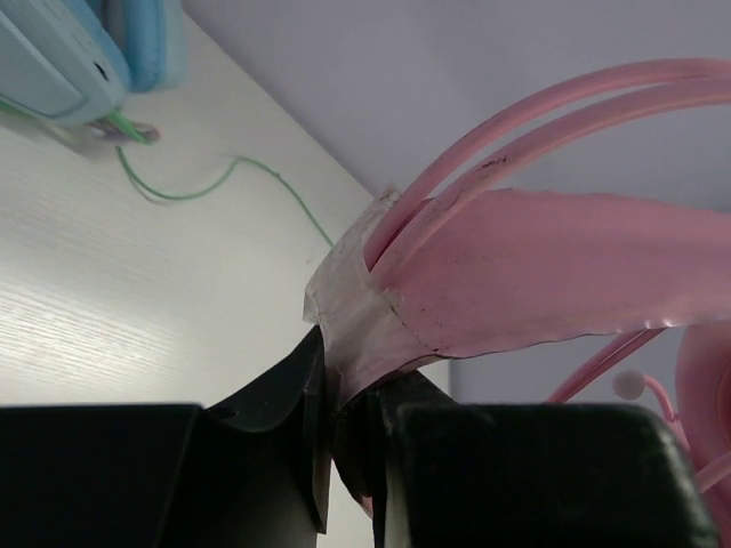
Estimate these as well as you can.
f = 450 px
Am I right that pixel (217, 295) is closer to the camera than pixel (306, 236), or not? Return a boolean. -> true
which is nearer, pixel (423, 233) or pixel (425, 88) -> pixel (423, 233)
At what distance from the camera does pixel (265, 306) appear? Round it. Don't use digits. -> fifty centimetres
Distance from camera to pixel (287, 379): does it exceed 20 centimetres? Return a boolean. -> false
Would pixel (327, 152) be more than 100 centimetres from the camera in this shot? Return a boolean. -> false
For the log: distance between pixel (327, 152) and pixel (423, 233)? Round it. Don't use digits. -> sixty-one centimetres
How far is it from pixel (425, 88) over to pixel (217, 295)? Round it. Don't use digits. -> thirty-six centimetres
